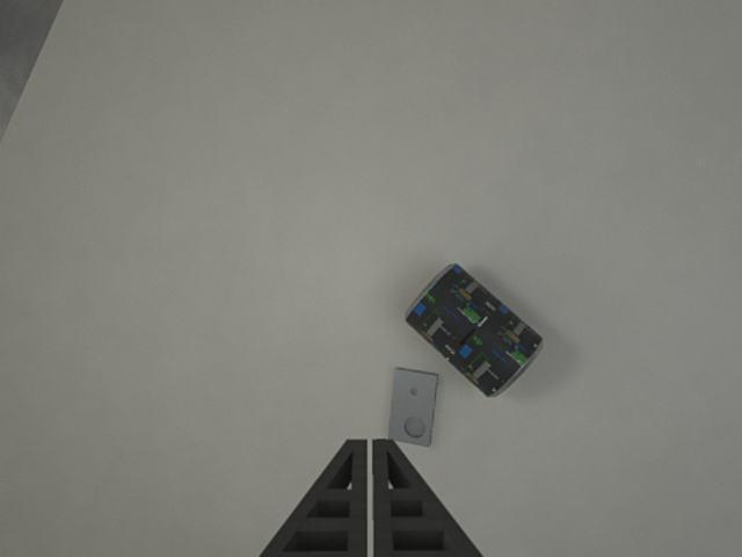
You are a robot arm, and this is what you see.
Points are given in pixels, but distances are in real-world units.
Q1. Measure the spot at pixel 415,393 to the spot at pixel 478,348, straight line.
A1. 11.0 cm.

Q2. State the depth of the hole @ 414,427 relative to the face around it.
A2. 0.7 cm.

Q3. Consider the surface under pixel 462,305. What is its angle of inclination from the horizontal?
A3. 21 degrees.

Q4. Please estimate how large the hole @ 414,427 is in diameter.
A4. 2.2 cm.

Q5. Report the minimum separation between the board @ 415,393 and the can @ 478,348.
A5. 3.0 cm.

